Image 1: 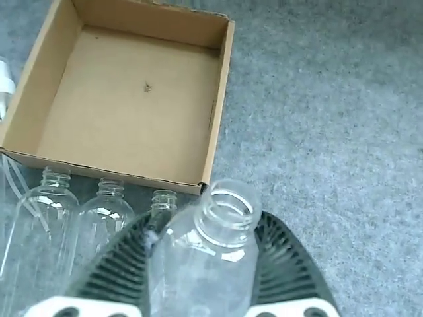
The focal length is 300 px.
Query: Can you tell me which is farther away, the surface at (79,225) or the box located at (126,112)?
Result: The box located at (126,112).
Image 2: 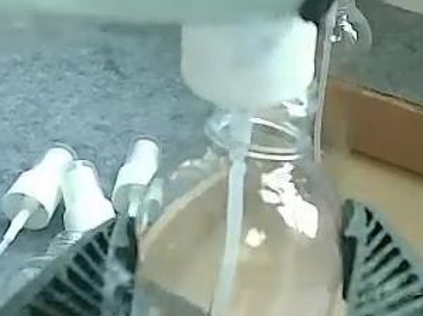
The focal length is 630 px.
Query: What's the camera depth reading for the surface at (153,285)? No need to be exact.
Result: 5 inches.
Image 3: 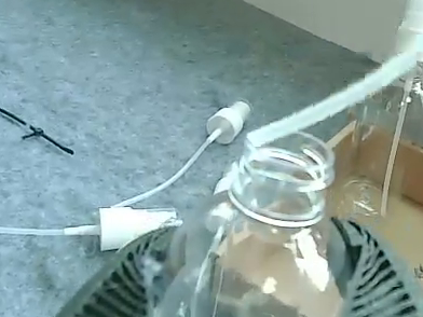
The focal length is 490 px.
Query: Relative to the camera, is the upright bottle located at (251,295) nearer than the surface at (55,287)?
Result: Yes.
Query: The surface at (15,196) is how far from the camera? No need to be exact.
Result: 12 inches.
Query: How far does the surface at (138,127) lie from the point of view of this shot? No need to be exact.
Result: 15 inches.
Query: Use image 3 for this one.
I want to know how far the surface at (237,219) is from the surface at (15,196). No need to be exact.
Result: 9 inches.
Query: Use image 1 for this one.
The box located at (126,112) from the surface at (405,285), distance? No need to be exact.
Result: 11 inches.
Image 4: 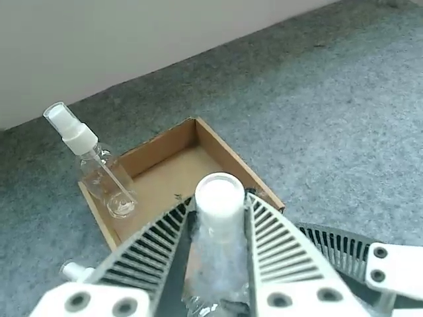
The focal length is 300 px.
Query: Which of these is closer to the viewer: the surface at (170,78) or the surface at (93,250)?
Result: The surface at (93,250).
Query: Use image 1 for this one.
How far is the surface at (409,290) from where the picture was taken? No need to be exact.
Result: 10 inches.
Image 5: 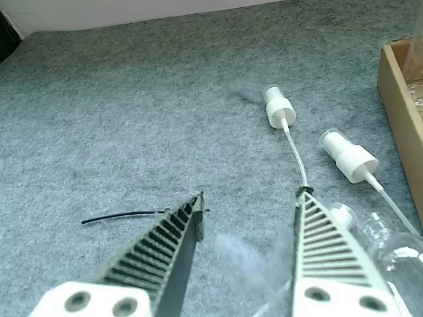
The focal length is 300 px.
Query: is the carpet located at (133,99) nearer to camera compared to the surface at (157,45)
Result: Yes.
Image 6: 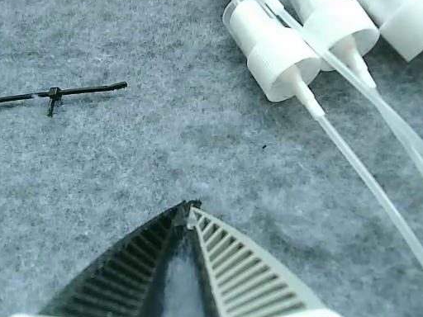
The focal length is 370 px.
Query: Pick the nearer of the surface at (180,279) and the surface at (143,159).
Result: The surface at (180,279).
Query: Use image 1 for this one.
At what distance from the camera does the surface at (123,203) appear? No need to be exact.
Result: 9 inches.
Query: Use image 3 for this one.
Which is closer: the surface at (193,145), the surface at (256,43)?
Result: The surface at (193,145).
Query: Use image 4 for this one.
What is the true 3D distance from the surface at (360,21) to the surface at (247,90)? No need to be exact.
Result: 10 inches.
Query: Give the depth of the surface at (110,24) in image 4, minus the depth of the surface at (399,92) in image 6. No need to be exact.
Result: 10 inches.
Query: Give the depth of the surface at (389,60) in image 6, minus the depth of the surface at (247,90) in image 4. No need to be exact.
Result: -11 inches.
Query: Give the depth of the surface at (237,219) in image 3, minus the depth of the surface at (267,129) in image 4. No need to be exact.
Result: -11 inches.
